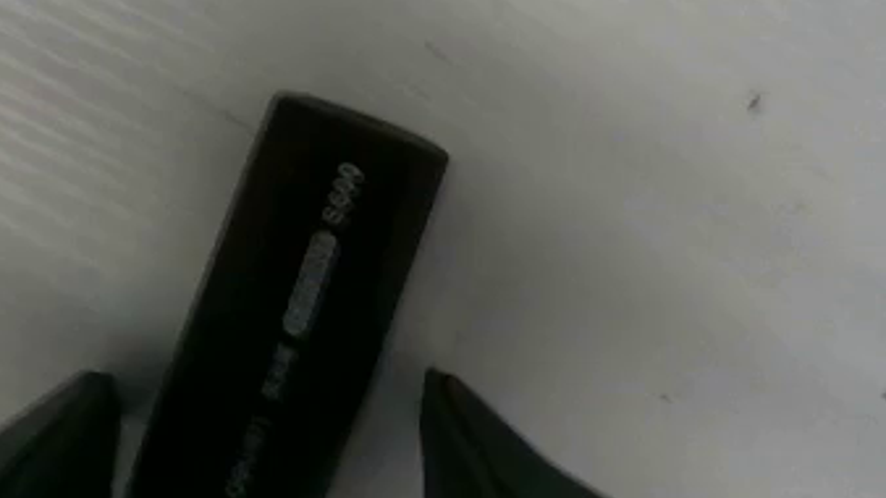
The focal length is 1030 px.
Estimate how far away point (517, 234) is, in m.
0.141
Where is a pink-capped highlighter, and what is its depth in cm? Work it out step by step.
Position in the image: (284, 339)
Edges: (152, 412), (328, 479)
Size in the image = √((328 − 152)² + (479 − 412)²) = 188 px
True size ≈ 2.6 cm
Distance = focal length × true size ÷ size in the image = 1030 × 2.6 ÷ 188 = 14.2 cm
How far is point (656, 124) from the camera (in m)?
0.136
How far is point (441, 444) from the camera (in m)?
0.124
